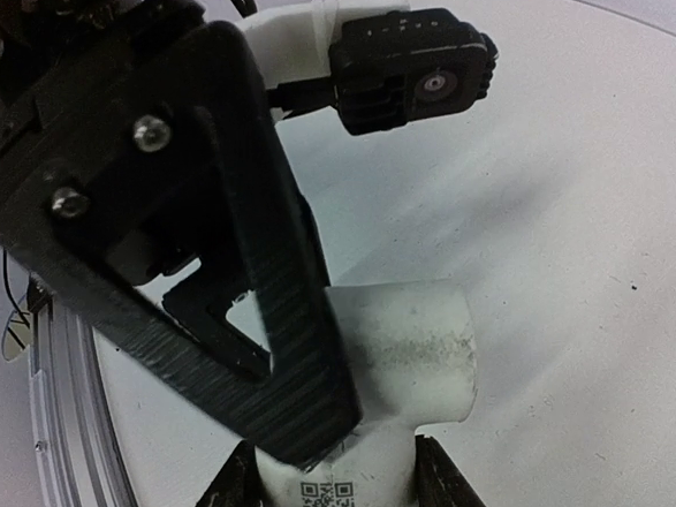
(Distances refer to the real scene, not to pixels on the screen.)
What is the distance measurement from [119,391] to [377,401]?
0.958 feet

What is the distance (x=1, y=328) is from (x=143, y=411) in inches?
12.73

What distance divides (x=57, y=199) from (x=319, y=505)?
0.254ft

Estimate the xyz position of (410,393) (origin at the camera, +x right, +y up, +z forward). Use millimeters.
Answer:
(14, -26, 71)

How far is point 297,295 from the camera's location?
0.062 m

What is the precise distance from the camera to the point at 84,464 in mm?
236

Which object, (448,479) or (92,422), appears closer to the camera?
(448,479)

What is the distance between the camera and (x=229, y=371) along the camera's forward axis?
6.1 cm

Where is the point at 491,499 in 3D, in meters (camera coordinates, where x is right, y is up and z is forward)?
(0.077, -0.123, 0.162)

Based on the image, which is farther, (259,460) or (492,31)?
(492,31)

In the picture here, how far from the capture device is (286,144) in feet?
1.263

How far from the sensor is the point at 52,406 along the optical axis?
279 mm

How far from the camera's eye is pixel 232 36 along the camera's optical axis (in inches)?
2.52

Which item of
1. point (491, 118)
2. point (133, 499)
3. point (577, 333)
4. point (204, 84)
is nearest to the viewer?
point (204, 84)

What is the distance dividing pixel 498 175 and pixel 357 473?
0.257 meters

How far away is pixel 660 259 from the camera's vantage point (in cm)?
19.4

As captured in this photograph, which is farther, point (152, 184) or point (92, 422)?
point (92, 422)

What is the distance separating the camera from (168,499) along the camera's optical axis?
8.41 inches

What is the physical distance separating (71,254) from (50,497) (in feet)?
1.050

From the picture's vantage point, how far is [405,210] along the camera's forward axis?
286 millimetres

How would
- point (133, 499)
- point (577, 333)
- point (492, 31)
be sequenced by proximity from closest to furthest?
point (577, 333) < point (133, 499) < point (492, 31)

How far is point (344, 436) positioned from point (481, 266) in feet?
0.658

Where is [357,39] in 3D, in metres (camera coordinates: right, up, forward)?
(0.006, 0.061, 0.103)
